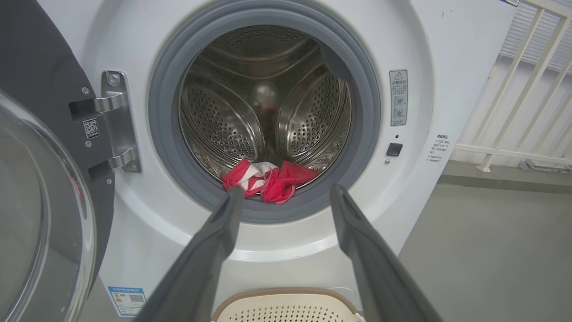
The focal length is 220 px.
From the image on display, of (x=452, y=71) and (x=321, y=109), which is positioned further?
(x=321, y=109)

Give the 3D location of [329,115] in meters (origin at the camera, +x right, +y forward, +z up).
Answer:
(0.126, 0.646, 0.173)

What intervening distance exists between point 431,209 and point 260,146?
98.7cm

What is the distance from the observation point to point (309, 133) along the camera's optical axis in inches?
26.58

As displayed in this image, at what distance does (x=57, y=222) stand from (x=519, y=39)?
188.3 centimetres

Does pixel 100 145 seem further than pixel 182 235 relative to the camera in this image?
No

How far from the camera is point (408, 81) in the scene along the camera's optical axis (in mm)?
310

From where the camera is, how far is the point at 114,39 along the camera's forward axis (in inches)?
9.74

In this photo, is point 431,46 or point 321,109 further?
point 321,109

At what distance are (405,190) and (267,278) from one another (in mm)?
324

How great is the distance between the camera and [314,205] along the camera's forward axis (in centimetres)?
39.8

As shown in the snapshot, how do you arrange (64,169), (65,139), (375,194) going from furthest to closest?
(375,194) → (65,139) → (64,169)

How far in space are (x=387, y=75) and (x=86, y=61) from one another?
1.263ft

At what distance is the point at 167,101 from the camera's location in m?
0.288

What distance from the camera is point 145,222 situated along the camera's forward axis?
13.93 inches

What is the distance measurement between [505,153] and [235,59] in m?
1.824

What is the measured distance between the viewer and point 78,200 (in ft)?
0.523

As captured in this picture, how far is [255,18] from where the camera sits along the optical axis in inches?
10.01

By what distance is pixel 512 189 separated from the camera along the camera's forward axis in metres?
1.441

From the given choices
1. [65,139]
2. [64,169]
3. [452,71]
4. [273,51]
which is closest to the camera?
[64,169]

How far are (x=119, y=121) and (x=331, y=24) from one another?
30.3 centimetres

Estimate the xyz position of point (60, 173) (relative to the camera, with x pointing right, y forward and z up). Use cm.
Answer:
(-16.4, 15.0, 0.0)

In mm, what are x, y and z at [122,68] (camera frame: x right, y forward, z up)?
(-207, 264, 132)
